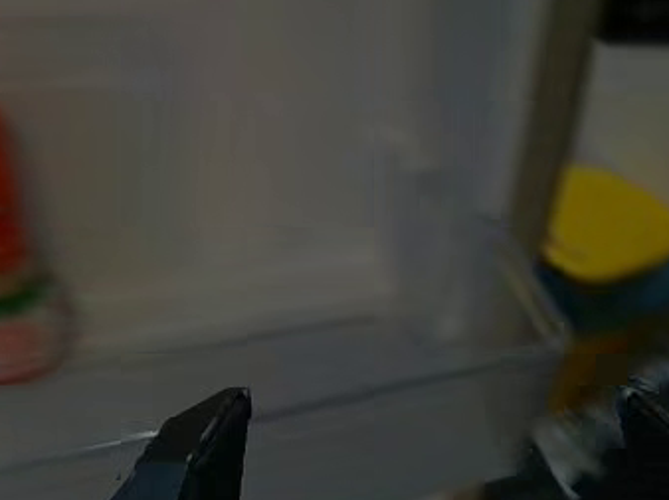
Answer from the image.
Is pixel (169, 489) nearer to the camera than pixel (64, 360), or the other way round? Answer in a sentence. Pretty sure it's pixel (169, 489).
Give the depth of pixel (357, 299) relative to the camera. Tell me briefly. Roughly 0.329 meters.
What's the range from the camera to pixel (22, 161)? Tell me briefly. Somewhere near 0.270 meters.
